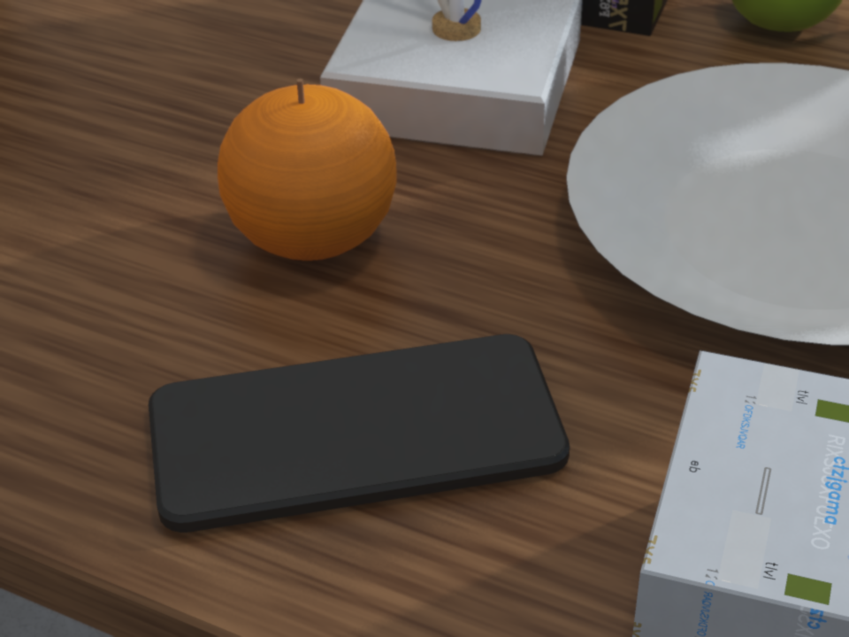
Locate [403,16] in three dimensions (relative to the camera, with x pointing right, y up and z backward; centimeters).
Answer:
(-1.0, 14.5, -70.6)

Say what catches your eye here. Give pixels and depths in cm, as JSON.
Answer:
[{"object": "phone", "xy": [352, 432], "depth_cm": 52.6}]

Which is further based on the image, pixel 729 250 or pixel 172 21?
pixel 172 21

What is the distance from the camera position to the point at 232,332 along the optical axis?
0.581 m

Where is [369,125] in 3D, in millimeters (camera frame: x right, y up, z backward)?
(-22, 77, -586)

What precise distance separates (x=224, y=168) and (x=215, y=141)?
10.1 cm

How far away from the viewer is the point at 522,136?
663 millimetres

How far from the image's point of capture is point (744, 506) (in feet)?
1.375

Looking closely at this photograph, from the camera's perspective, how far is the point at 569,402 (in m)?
0.548

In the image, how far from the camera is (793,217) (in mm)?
625

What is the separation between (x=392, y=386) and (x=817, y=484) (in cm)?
17.4

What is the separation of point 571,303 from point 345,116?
117 mm

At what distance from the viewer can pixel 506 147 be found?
0.669 metres

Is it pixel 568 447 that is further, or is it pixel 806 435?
pixel 568 447

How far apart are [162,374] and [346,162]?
108 mm

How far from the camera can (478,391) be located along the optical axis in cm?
54.1

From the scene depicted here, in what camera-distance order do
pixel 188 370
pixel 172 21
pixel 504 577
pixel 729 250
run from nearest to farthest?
pixel 504 577, pixel 188 370, pixel 729 250, pixel 172 21

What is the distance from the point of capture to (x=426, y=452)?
518mm
